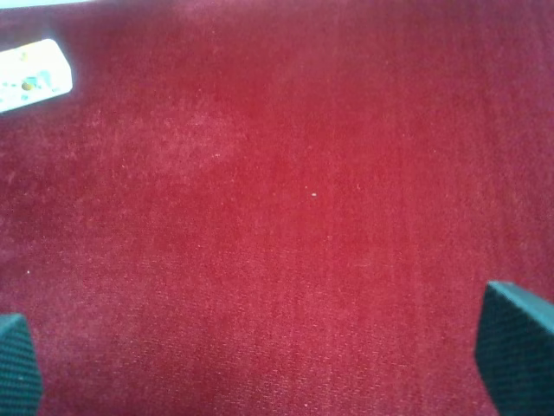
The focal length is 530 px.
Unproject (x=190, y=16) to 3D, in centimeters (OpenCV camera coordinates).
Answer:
(-10.3, -22.8, 60.3)

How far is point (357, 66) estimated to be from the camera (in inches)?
20.61

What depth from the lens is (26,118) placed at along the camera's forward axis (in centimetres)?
53.1

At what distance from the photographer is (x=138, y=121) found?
1.683 feet

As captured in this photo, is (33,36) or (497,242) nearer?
(497,242)

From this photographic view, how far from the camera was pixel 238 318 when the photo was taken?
38.8 centimetres

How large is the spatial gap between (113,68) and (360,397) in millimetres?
415

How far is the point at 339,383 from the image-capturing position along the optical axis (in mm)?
355

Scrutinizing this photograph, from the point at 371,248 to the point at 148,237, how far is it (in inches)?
7.12

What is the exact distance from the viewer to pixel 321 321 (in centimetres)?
38.0

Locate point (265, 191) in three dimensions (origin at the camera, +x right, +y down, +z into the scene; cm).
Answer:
(-1.5, -2.3, 44.9)

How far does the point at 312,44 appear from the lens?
54.9cm

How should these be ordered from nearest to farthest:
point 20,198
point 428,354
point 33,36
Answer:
point 428,354, point 20,198, point 33,36

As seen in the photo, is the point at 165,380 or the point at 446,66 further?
the point at 446,66

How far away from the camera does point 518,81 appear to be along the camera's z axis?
0.49m

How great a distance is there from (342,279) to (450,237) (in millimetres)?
90

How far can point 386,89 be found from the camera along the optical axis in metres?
0.50

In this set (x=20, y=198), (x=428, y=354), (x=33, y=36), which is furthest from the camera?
(x=33, y=36)

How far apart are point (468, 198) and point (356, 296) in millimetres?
126

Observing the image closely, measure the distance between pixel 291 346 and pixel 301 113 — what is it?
224 millimetres

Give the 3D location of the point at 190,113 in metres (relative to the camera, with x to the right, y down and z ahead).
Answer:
(-0.089, -0.102, 0.512)

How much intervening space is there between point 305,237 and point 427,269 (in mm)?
96

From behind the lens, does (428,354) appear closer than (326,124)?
Yes
